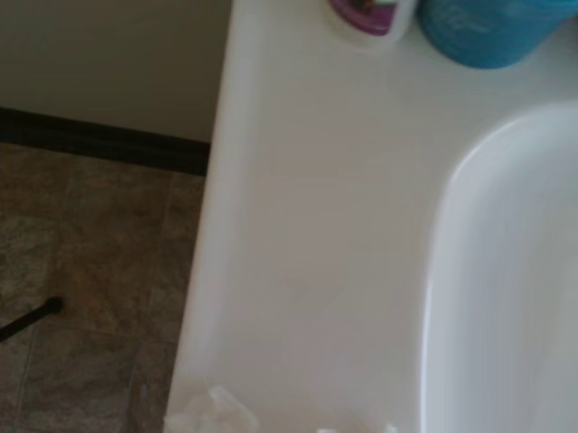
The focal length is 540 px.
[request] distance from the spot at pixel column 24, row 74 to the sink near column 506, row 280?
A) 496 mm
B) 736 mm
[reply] B
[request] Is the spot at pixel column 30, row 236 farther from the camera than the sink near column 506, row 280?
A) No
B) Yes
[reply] B
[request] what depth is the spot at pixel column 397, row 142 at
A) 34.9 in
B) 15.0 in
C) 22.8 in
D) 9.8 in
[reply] D
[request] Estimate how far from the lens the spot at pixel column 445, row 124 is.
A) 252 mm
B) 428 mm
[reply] A
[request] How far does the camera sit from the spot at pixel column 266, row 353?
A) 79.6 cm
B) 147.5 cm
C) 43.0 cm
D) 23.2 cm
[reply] D
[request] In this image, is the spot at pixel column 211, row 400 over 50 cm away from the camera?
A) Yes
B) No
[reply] B
